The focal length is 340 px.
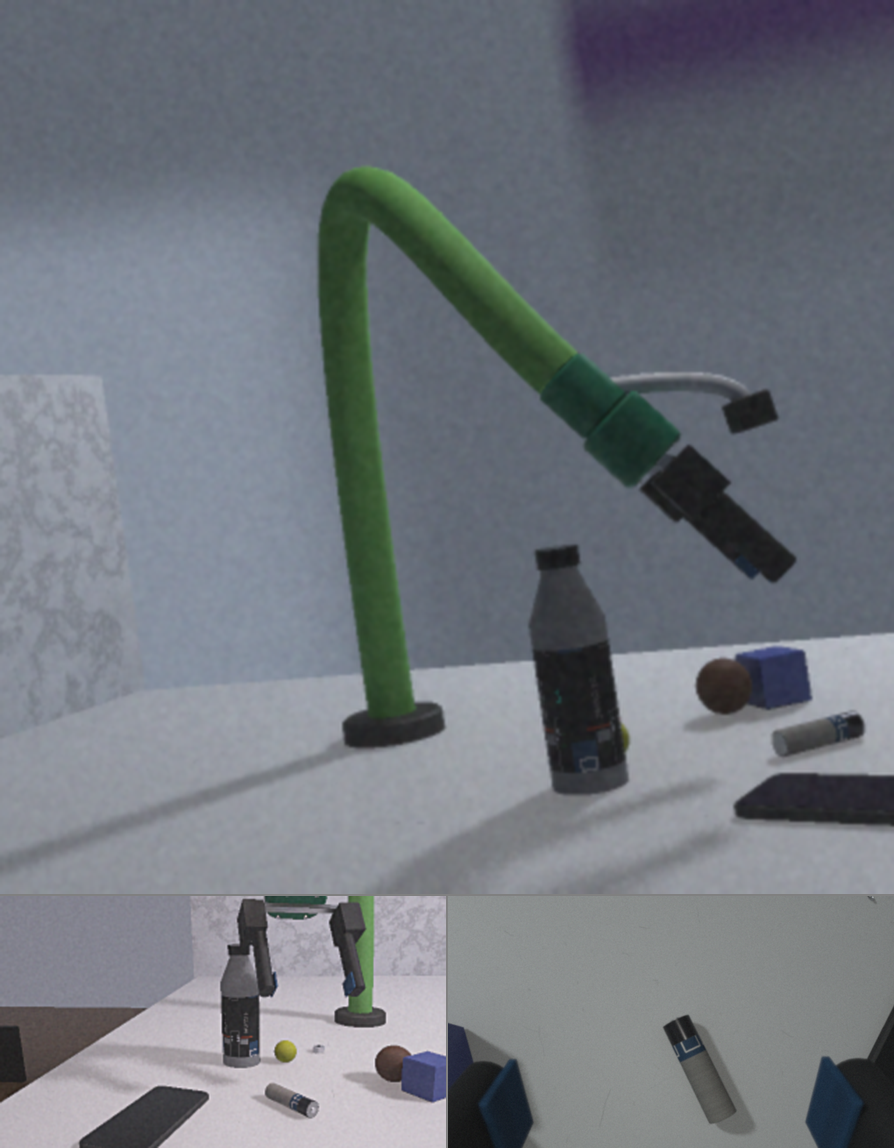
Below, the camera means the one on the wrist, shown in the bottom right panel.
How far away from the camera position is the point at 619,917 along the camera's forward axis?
233mm

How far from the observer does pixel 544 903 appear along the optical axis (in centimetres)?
23.0

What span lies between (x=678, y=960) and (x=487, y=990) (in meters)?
0.128

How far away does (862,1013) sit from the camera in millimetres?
234

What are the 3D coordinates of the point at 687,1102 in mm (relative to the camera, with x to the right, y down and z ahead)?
(10, 51, 216)

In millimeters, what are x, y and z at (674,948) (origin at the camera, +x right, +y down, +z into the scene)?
(3, -50, 232)

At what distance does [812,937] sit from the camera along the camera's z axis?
0.240 m

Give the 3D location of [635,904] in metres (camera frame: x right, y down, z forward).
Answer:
(-0.025, -0.082, 0.235)

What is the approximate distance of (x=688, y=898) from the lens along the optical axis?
238mm

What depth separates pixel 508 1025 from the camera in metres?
0.215

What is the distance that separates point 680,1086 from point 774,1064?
6.3cm

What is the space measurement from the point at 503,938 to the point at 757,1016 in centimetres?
17.9

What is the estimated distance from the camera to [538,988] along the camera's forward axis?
0.723 ft

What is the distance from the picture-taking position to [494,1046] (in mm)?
212

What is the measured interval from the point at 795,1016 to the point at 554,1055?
0.524ft

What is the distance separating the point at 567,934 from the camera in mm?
228
